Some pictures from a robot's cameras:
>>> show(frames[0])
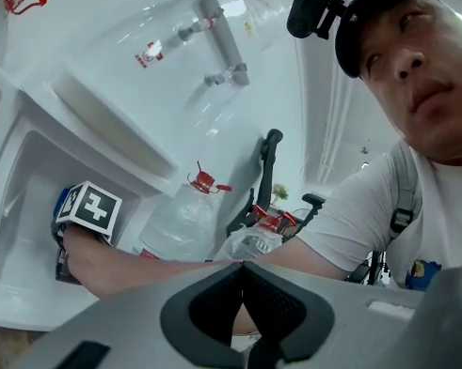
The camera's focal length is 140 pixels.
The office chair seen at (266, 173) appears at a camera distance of 826 mm.
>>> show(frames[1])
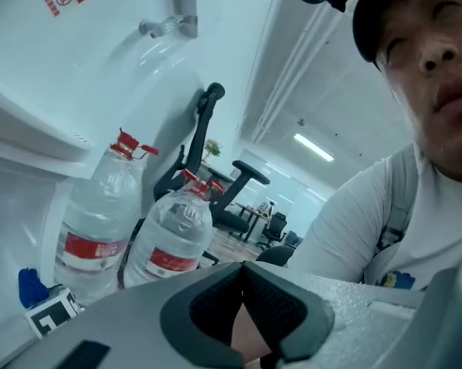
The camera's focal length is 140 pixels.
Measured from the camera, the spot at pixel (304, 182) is 4427 mm away.
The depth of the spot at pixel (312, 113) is 3193 mm.
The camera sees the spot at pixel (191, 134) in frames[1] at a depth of 1171 mm.
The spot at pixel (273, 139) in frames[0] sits 876 mm from the camera.
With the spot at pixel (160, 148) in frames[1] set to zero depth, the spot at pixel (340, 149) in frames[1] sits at 2812 mm.
